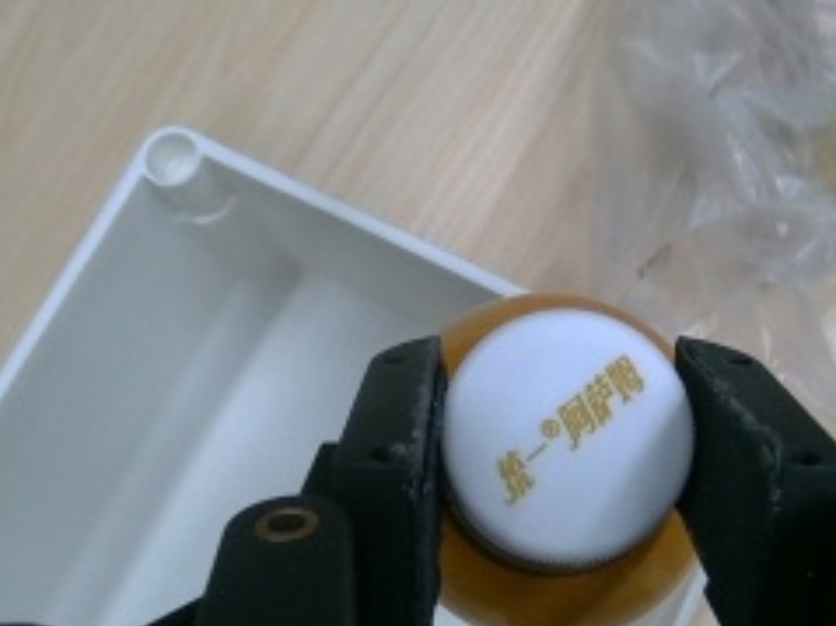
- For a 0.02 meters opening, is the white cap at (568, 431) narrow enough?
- No
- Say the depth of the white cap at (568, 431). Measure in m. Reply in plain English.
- Around 0.092 meters.
